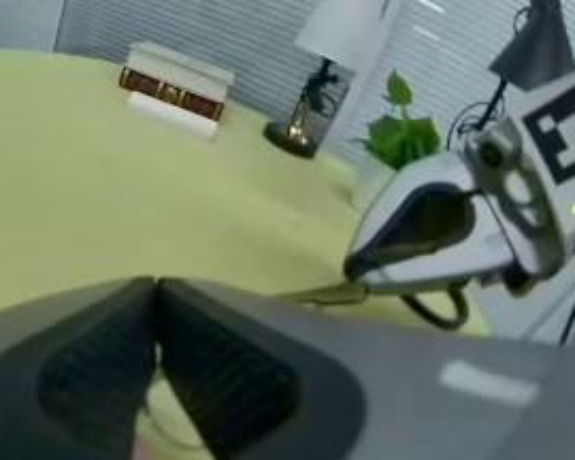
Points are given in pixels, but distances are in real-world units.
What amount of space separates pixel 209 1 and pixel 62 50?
654 millimetres

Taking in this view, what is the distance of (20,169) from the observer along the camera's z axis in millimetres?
244

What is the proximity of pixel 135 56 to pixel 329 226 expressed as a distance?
0.466 m

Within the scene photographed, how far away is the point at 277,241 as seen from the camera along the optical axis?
0.405 m

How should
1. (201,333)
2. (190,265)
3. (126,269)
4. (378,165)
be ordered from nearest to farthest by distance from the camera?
(201,333), (126,269), (190,265), (378,165)

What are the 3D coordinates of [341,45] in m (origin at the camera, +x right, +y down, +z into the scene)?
(0.126, -0.336, 0.579)

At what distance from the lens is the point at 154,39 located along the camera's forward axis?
0.861 meters

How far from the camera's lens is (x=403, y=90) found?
0.548 metres

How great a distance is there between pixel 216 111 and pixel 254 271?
0.383 metres

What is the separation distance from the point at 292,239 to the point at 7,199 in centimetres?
32.6

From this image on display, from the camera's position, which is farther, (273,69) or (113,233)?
(273,69)

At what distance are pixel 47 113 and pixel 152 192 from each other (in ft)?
0.671

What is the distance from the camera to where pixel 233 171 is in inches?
19.41

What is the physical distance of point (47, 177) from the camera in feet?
0.857

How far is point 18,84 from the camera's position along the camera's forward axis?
0.345 m

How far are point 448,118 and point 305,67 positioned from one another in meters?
0.442

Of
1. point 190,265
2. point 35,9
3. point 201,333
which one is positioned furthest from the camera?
point 35,9

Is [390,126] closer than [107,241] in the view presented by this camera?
No

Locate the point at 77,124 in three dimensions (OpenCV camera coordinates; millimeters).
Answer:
(-280, -133, 358)

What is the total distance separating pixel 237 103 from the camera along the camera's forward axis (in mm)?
861

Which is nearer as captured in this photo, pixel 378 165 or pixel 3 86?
pixel 3 86

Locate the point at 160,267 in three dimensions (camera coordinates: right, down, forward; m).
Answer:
(-0.105, 0.036, 0.273)

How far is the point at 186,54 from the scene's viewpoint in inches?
34.70
